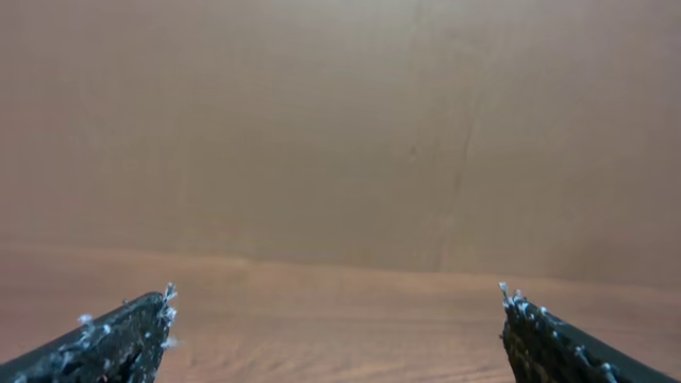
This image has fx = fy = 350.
The distance from the camera to the surface at (x=426, y=348) minus the distance to the surface at (x=543, y=353) comes out to 38.5 cm.
The distance from the camera to the surface at (x=570, y=189) minus the distance to the surface at (x=163, y=30) comes out to 15.2 cm.
The straight-line distance between the surface at (x=43, y=214) and the surface at (x=403, y=98) is 64.4 cm.
